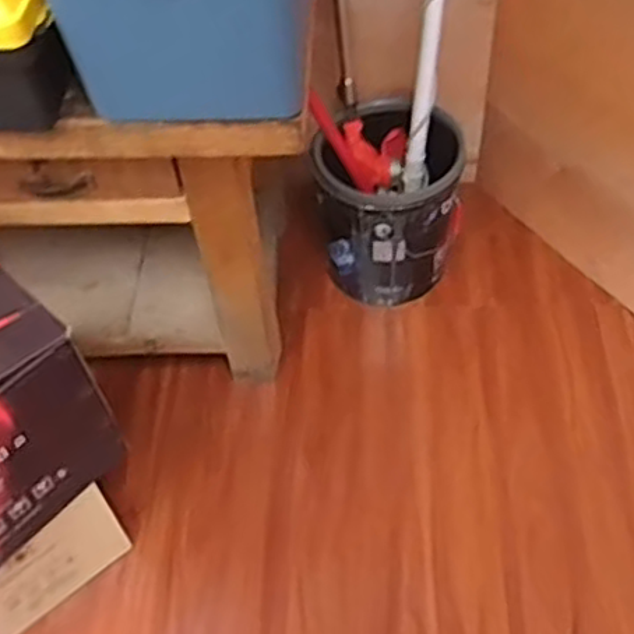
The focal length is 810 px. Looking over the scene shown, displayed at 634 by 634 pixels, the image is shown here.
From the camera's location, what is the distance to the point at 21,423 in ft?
3.51

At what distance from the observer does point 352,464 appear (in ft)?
5.21

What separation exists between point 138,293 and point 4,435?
0.59 meters

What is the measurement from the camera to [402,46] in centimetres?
161.3

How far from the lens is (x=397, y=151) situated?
161.9cm

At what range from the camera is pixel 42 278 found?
5.380 ft

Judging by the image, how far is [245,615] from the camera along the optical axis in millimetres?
1457

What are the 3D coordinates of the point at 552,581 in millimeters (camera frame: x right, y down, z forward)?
(409, 438, 1456)

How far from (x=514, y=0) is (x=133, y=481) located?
3.768 ft

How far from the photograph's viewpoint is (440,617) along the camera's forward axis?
1.43m

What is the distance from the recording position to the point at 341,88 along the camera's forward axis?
1537mm

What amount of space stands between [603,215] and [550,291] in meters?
0.22

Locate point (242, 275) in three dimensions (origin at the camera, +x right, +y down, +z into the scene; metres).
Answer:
(-0.122, -0.080, 1.396)

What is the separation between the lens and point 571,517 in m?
1.50

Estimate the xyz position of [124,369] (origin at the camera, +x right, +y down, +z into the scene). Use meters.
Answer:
(-0.376, 0.088, 1.700)
